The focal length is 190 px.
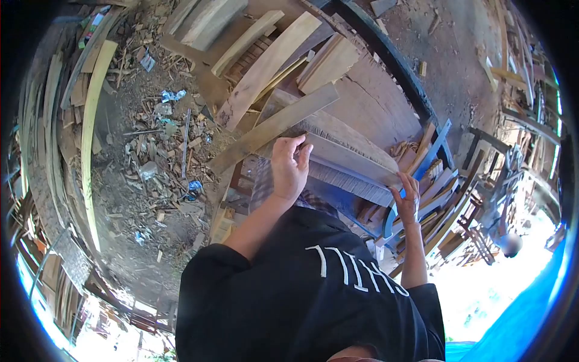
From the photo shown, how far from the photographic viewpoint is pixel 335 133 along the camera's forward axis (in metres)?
0.400

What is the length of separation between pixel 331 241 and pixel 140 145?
1403 mm

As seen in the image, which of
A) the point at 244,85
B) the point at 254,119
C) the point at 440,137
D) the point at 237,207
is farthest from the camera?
the point at 237,207

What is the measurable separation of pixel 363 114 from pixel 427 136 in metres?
0.282

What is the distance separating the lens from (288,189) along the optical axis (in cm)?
34.6

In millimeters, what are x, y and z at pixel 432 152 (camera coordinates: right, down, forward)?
(505, -102, 509)

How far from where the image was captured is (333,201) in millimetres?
584

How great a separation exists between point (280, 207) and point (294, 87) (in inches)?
11.07

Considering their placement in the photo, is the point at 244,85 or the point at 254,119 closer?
the point at 244,85

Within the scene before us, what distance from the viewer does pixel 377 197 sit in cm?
49.8

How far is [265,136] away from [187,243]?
1717mm

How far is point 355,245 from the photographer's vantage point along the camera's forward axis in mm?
341

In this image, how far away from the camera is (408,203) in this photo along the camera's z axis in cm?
40.4

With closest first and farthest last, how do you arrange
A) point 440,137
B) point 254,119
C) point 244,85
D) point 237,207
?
point 244,85
point 254,119
point 440,137
point 237,207

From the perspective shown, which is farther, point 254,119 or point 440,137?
point 440,137

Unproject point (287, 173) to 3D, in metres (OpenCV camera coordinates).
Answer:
(-0.003, -0.016, 0.340)

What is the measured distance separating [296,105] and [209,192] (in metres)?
1.120

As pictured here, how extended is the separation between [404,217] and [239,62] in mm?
554

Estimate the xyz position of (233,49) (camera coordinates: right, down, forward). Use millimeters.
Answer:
(-125, -294, 320)

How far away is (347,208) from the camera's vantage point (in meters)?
0.610

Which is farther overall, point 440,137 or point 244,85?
point 440,137

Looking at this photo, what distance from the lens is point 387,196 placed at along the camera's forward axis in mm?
500

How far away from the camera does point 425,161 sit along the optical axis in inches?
20.17
